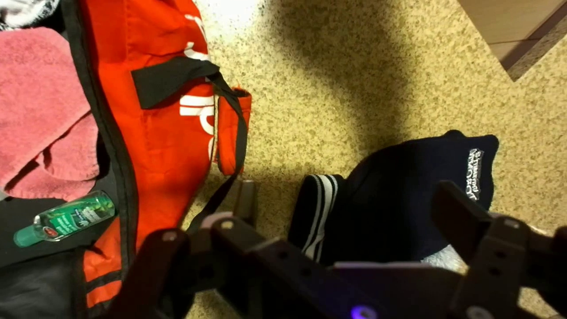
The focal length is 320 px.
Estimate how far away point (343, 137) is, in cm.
44.6
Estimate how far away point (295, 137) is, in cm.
43.7
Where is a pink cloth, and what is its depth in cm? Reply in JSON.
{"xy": [40, 106], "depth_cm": 32.5}
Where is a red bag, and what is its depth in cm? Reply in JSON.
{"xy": [155, 146], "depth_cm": 33.0}
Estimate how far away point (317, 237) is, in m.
0.445
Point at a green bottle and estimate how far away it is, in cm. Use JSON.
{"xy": [75, 217], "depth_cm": 38.6}
